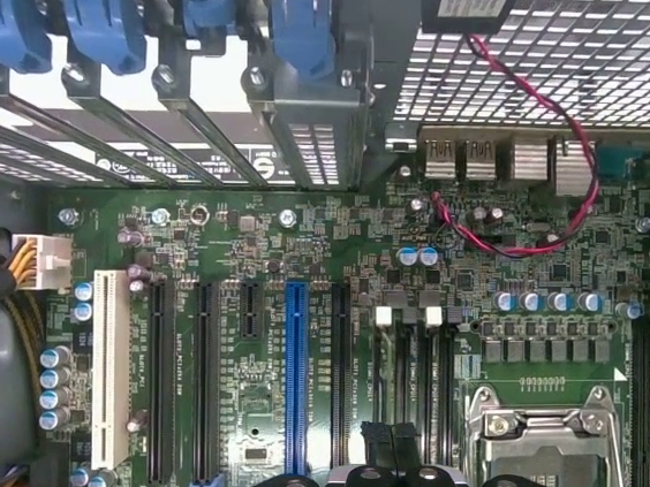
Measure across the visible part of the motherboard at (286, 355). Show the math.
True span ≈ 26.7 cm
Opposite edges: (64, 366), (632, 339)
Span in pixels = √((632 - 64)² + (366 - 339)²) = 569 px
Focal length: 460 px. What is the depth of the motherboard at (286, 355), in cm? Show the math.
Distance = focal length · true span / span in pixels = 460 · 26.7 / 569 = 21.6 cm
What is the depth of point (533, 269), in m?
0.216
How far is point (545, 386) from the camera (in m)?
0.215
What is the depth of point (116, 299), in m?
0.196
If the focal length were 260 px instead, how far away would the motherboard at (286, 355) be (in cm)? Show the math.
Distance = focal length · true span / span in pixels = 260 · 26.7 / 569 = 12.2 cm
